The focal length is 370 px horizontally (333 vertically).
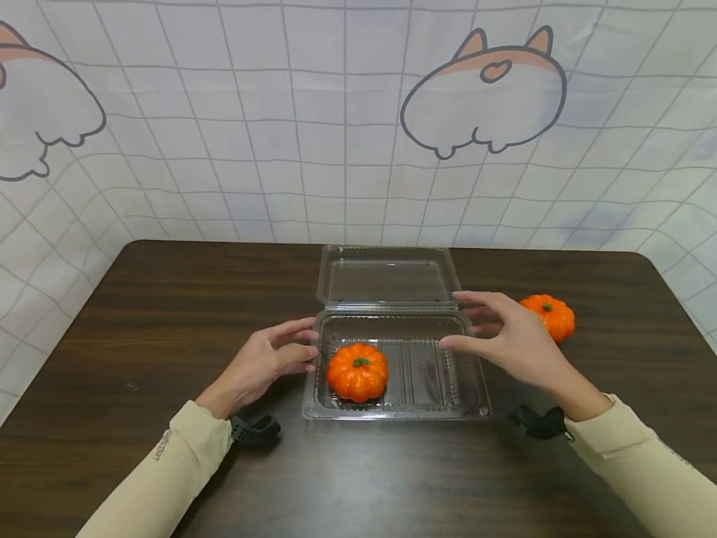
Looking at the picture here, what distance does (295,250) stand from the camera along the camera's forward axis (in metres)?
0.747

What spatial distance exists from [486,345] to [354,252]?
0.335m

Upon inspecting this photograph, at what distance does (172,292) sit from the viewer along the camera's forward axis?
0.654 meters

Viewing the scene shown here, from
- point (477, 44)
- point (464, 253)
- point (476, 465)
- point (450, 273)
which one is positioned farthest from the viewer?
point (464, 253)

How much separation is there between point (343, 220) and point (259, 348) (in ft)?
1.006

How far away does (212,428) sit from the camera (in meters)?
0.405

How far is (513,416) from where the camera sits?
422 millimetres

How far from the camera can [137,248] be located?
725mm

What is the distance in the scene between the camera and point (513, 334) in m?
0.396

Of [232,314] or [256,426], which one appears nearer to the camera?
[256,426]

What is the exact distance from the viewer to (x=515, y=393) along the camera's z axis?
1.570 feet

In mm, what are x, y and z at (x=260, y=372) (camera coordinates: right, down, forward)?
(-118, 138, 447)

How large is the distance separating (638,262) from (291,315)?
66.4cm

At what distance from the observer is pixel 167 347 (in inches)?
22.88

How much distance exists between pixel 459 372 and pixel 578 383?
0.183m

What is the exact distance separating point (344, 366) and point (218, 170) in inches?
15.26

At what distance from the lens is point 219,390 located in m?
0.429

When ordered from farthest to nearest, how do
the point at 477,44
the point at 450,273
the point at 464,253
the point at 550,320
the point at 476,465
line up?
the point at 464,253
the point at 450,273
the point at 550,320
the point at 476,465
the point at 477,44

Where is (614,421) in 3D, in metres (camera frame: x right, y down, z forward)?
(0.234, 0.154, 0.339)

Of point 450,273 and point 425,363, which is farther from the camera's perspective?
point 450,273

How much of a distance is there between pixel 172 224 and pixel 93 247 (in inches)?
5.15

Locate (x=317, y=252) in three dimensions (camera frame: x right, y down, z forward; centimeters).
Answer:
(-8.2, -3.6, 74.2)

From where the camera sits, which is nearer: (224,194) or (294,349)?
(294,349)
